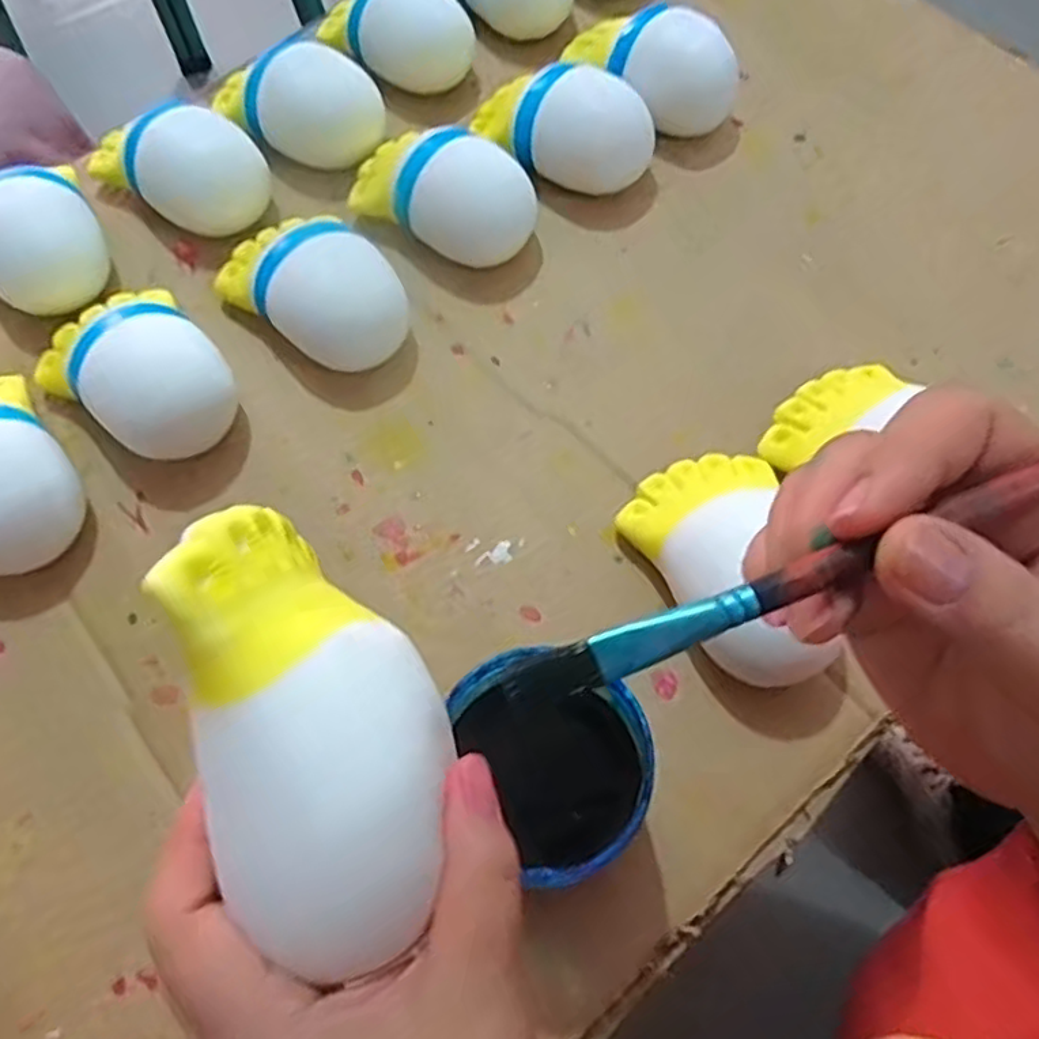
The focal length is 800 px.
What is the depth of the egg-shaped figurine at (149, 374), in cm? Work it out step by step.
Opposite edges: (64, 323), (226, 434)
True span ~ 10.7 cm
Span in pixels = sqrt((226 - 64)**2 + (434 - 323)**2) = 196 px
Depth = focal length * true span / span in pixels = 800 * 10.7 / 196 = 43.7 cm
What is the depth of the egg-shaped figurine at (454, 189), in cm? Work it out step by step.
Opposite edges: (373, 154), (534, 232)
True span ~ 10.9 cm
Span in pixels = sqrt((534 - 373)**2 + (232 - 154)**2) = 179 px
Depth = focal length * true span / span in pixels = 800 * 10.9 / 179 = 48.7 cm
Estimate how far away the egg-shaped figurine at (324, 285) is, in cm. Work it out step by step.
Opposite edges: (240, 243), (399, 349)
True span ~ 11.0 cm
Span in pixels = sqrt((399 - 240)**2 + (349 - 243)**2) = 191 px
Depth = focal length * true span / span in pixels = 800 * 11.0 / 191 = 46.1 cm
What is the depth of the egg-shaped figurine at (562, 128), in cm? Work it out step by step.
Opposite edges: (514, 79), (643, 175)
True span ~ 10.1 cm
Span in pixels = sqrt((643 - 514)**2 + (175 - 79)**2) = 161 px
Depth = focal length * true span / span in pixels = 800 * 10.1 / 161 = 50.2 cm
